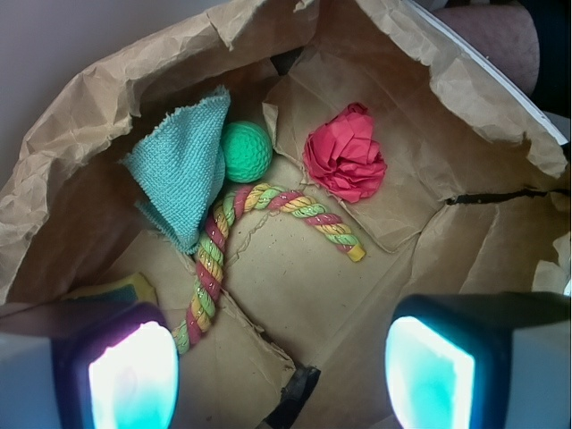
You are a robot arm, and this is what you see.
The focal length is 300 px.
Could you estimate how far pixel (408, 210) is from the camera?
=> Pixel (408, 210) is at a depth of 20.9 centimetres.
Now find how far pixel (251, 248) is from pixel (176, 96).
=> The segment joining pixel (176, 96) and pixel (251, 248) has a length of 11.3 centimetres.
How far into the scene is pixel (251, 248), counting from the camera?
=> Seen from the camera, pixel (251, 248) lies at a depth of 21.6 centimetres.
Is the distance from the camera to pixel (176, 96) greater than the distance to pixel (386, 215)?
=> nope
